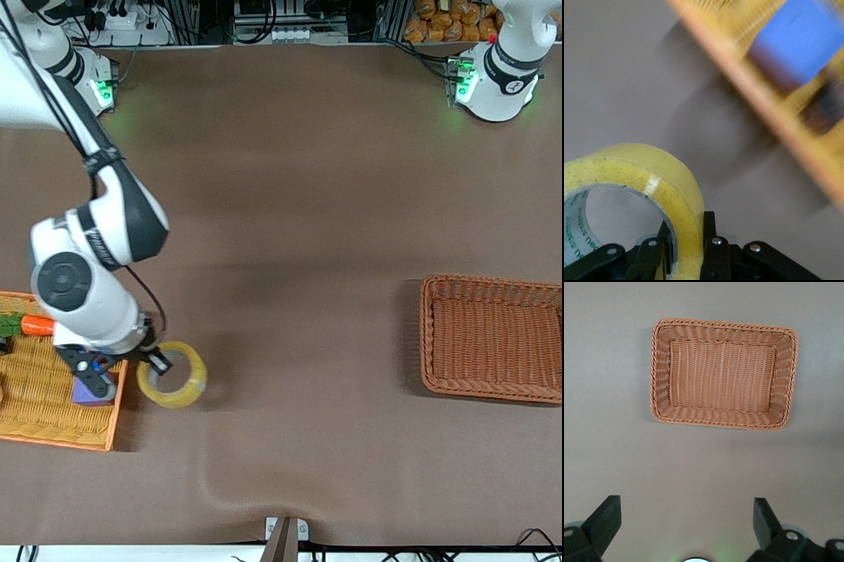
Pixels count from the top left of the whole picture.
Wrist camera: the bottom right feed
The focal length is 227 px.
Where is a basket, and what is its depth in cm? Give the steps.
Location: (660, 393)
Edges: (651, 368), (795, 380)
Span in pixels = sqrt((795 - 651)^2 + (380 - 368)^2) = 144 px
Actual span: about 34.3 cm
Distance from the camera = focal length * actual span / span in pixels = 227 * 34.3 / 144 = 54.1 cm
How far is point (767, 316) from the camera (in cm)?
57.1
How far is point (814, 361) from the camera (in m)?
0.589
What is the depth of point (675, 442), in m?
0.634
